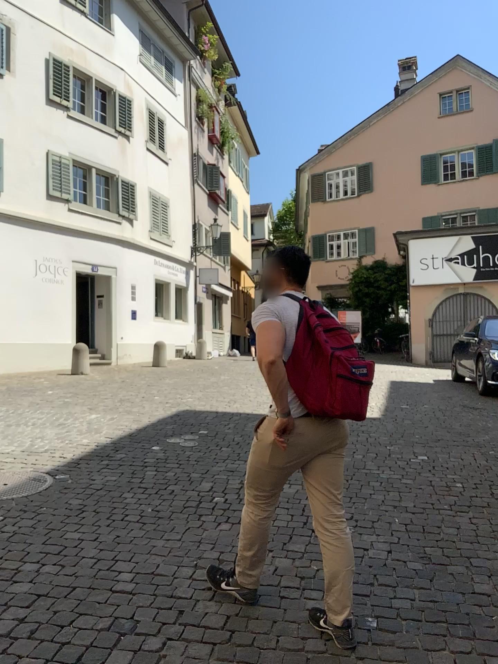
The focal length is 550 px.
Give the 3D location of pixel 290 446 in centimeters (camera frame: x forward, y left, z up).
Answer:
(239, -17, -50)

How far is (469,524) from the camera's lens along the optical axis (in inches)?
142

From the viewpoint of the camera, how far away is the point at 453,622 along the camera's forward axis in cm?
250

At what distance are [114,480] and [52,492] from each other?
0.50 m

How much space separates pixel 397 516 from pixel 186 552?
57.7 inches

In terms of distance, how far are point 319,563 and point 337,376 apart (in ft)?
4.64

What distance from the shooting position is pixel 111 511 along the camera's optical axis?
12.6ft

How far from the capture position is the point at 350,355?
92.7 inches

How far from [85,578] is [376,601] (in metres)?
1.50

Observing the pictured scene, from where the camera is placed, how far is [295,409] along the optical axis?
92.0 inches

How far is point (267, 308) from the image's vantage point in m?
2.42

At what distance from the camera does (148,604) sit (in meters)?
2.67

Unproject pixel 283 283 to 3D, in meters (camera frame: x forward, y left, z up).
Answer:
(2.47, -0.15, 0.21)

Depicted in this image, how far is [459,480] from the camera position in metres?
4.49

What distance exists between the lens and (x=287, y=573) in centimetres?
298

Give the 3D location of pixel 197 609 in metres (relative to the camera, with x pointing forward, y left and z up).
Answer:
(2.62, 0.25, -1.32)
